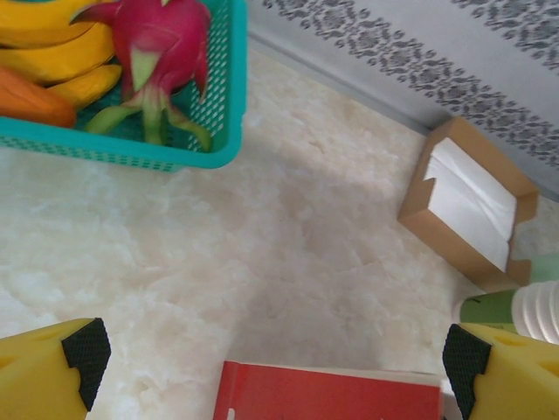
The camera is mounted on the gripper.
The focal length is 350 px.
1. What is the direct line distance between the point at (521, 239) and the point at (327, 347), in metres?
~0.465 metres.
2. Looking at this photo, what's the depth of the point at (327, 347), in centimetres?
~40.0 centimetres.
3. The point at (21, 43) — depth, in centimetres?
~31.4 centimetres.
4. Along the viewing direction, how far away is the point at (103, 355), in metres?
~0.094 metres.
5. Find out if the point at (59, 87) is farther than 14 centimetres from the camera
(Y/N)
Y.
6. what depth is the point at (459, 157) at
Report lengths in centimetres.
~58.0 centimetres.
